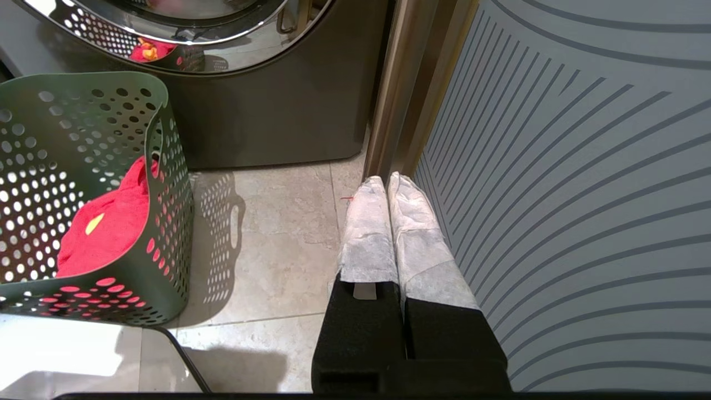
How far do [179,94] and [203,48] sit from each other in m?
0.13

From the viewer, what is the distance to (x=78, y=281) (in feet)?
1.47

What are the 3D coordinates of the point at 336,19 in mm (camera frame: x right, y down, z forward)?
(-41, -327, 652)

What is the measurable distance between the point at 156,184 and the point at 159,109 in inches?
4.74

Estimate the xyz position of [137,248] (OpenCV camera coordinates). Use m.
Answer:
(-0.299, 0.068, 0.476)

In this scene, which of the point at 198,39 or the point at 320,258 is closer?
the point at 198,39

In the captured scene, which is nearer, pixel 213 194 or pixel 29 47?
pixel 29 47

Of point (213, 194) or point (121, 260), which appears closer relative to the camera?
point (121, 260)

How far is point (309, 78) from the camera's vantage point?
750 millimetres

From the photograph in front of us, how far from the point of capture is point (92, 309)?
545 millimetres

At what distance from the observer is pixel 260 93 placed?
757 millimetres

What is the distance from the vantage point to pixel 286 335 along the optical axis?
2.352 ft

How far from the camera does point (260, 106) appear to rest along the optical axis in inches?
31.05

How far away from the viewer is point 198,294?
0.74 meters

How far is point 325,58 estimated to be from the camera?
717 mm

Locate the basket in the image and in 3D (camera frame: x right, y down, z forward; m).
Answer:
[83, 111], at (-0.536, -0.168, 0.686)

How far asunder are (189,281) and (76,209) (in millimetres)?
287

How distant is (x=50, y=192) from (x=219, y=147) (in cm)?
34.0
